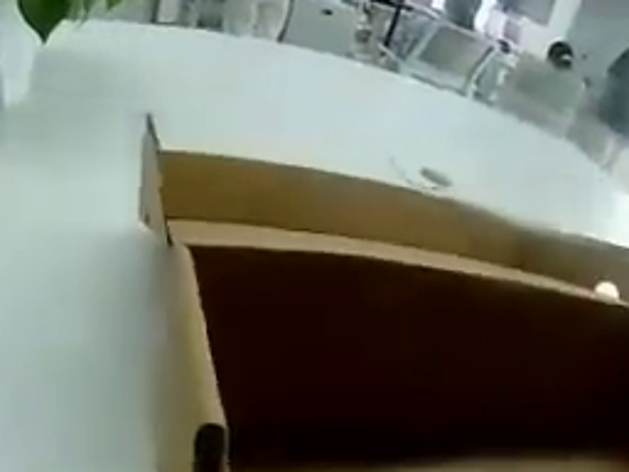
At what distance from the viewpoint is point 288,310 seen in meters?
0.155

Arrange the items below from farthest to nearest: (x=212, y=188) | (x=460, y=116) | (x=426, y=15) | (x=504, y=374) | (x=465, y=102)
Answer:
(x=426, y=15) > (x=465, y=102) > (x=460, y=116) > (x=212, y=188) > (x=504, y=374)

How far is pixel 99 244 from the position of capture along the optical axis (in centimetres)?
27.9

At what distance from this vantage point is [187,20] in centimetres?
287.1

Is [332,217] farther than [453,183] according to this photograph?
No

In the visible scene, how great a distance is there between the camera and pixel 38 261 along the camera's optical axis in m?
0.253

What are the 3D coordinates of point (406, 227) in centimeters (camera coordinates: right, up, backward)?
(5.4, 0.7, -30.7)

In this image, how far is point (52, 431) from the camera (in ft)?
0.564

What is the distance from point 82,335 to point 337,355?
0.125 m

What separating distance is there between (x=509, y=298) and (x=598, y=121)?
10.822 feet

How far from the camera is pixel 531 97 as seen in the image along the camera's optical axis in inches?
114.46

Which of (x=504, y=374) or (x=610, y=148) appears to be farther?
(x=610, y=148)

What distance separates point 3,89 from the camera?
1.386ft

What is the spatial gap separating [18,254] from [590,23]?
5791mm

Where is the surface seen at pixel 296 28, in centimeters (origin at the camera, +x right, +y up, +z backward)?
(-6.1, 120.8, -282.1)

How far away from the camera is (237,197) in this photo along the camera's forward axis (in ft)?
0.913

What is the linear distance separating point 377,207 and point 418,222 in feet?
0.094

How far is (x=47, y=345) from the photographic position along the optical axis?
8.16 inches

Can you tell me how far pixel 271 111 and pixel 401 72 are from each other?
2.227 meters

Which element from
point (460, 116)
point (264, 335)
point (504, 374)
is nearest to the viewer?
point (264, 335)

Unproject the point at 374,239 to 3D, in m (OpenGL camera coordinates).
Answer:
(0.035, -0.001, -0.301)

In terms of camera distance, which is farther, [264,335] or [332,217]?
[332,217]

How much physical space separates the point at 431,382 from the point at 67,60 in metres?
0.598
